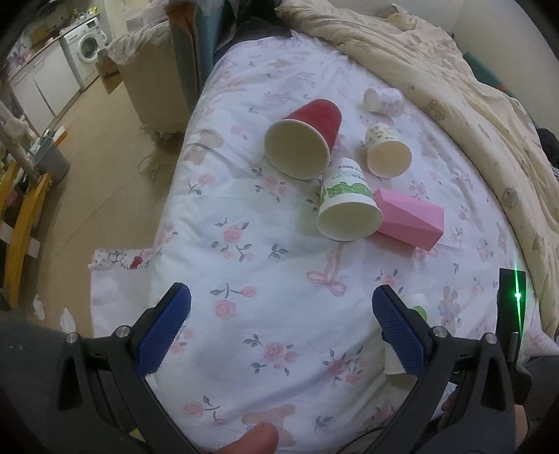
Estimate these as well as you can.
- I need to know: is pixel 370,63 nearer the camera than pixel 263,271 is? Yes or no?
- no
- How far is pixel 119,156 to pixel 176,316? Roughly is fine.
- 46 inches
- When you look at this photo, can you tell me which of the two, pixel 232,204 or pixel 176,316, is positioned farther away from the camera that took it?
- pixel 232,204
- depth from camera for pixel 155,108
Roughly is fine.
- 26 inches
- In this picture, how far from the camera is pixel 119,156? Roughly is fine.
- 33 inches
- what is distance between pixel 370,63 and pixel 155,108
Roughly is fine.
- 31 inches
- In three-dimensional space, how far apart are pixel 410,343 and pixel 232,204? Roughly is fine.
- 9 inches
